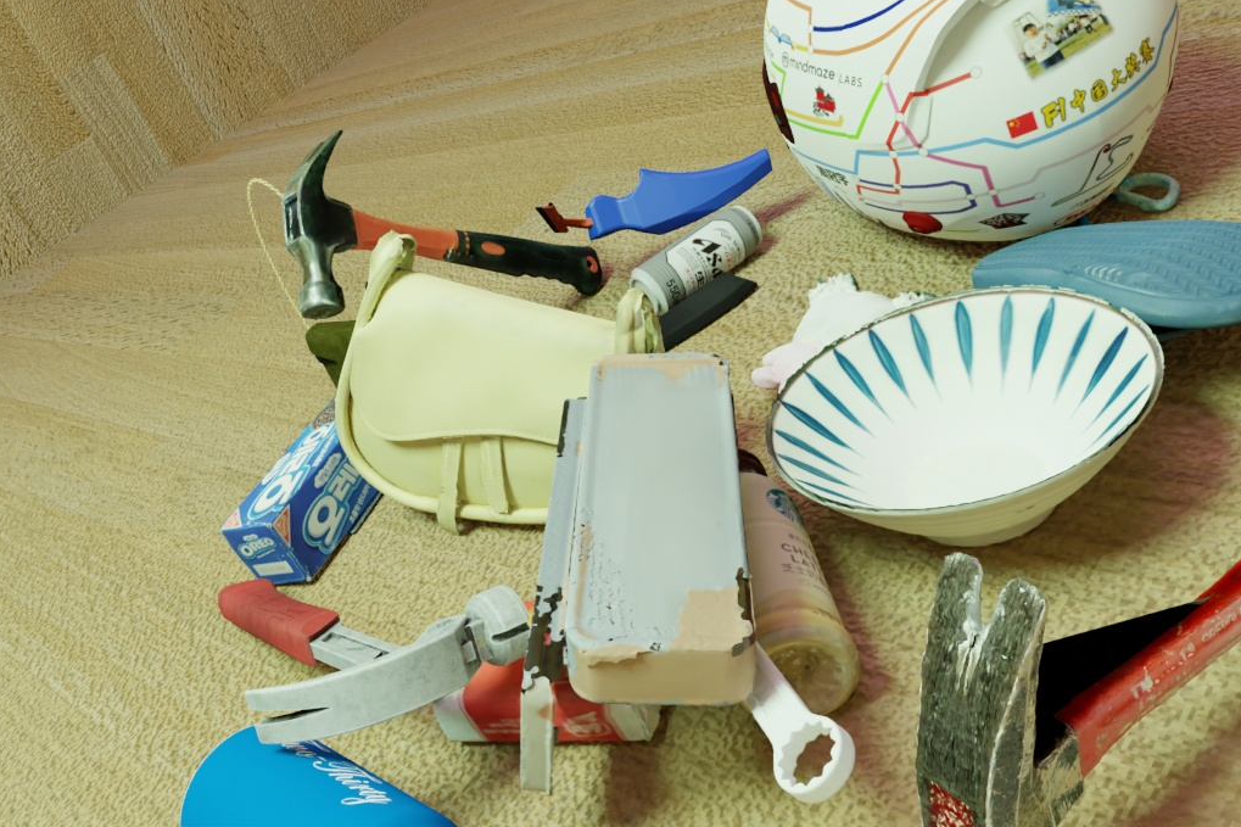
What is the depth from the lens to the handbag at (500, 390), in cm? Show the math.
Edges: (367, 280), (662, 349)
Actual span parallel to the image plane ≈ 19.0 cm
Span in pixels = √((662 − 367)² + (349 − 280)²) = 303 px
Focal length ≈ 1120 px
Depth = focal length × actual span / span in pixels = 1120 × 19.0 / 303 = 70.2 cm
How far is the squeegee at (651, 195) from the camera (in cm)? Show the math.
Edges: (536, 208), (771, 169)
Actual span parallel to the image plane ≈ 19.4 cm
Span in pixels = √((771 − 536)² + (208 − 169)²) = 238 px
Depth = focal length × actual span / span in pixels = 1120 × 19.4 / 238 = 91.3 cm
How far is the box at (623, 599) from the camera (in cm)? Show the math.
Edges: (712, 355), (523, 787)
Actual span parallel to the image plane ≈ 22.0 cm
Span in pixels = √((712 − 523)² + (787 − 355)²) = 472 px
Depth = focal length × actual span / span in pixels = 1120 × 22.0 / 472 = 52.2 cm
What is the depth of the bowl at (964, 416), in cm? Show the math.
Edges: (769, 416), (1147, 416)
Actual span parallel to the image plane ≈ 18.4 cm
Span in pixels = 1147 − 769 = 378 px
Depth = focal length × actual span / span in pixels = 1120 × 18.4 / 378 = 54.5 cm
